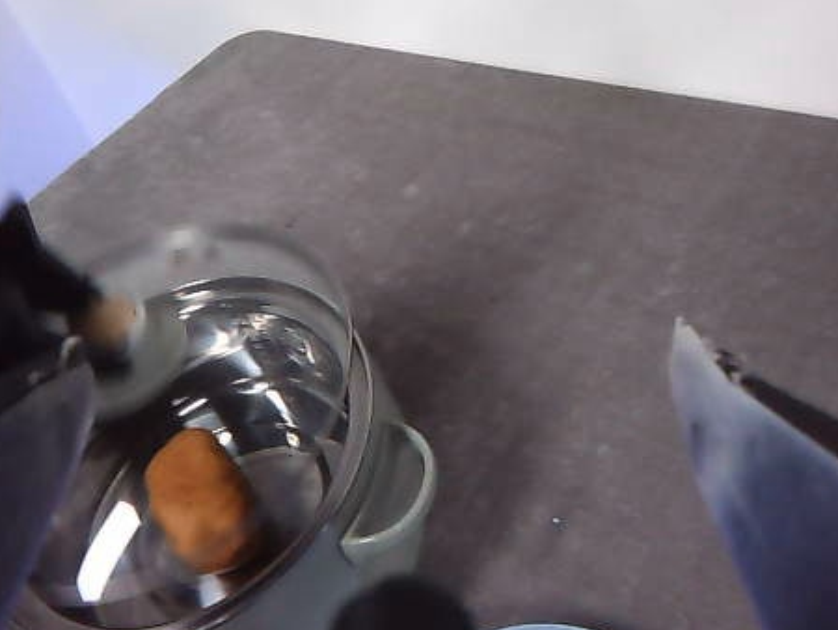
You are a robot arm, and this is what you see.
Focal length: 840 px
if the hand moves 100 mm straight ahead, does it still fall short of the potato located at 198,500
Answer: Yes.
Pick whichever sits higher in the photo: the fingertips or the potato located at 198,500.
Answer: The fingertips.
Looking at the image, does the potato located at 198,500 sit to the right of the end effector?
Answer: No.
